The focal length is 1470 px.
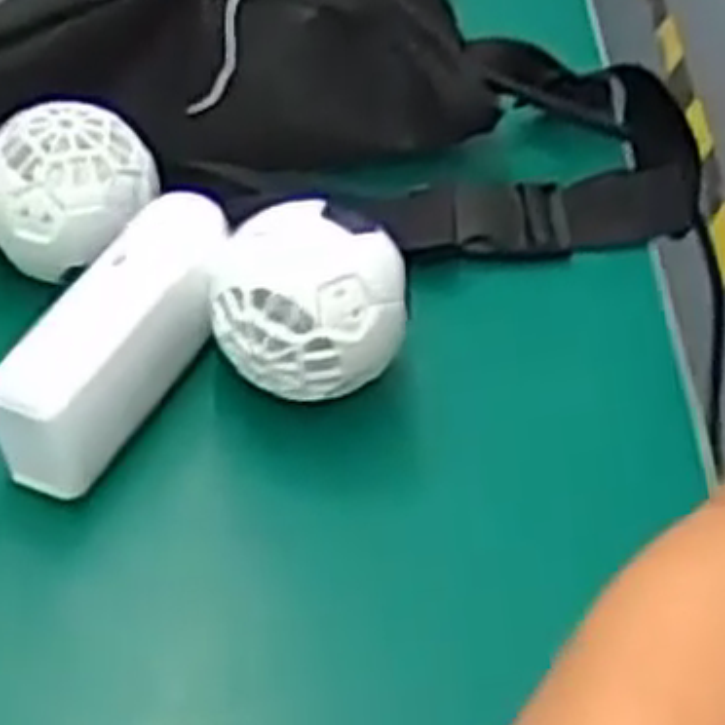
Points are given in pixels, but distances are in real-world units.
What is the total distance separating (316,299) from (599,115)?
7.83 inches

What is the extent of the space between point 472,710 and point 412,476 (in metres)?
0.087

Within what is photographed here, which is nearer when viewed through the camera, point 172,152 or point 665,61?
point 172,152

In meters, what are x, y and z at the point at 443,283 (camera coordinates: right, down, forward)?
(0.029, -0.029, 0.536)

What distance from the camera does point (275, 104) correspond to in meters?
0.560

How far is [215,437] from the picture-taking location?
0.483 m

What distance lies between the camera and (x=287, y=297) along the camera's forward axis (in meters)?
0.455

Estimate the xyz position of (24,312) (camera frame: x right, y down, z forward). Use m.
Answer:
(-0.118, -0.017, 0.506)

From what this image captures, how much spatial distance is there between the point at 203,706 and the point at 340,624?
0.052 meters

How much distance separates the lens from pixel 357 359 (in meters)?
0.466

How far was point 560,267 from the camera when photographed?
21.73 inches

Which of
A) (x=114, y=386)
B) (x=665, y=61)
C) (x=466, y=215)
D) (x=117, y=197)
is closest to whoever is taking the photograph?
(x=114, y=386)

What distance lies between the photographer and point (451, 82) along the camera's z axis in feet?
1.868

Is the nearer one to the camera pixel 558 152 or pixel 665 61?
pixel 558 152

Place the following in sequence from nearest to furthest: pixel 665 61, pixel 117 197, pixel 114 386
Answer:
pixel 114 386
pixel 117 197
pixel 665 61

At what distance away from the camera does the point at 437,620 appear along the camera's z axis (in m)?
0.461

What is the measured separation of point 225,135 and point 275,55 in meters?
0.036

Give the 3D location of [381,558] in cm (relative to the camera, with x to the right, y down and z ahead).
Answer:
(0.5, 6.2, 47.3)

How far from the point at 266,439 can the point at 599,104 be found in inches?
8.45

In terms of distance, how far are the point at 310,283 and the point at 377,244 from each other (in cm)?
2.7

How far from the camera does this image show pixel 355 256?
460mm

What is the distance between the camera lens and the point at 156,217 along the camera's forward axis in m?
0.488

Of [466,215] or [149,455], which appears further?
[466,215]
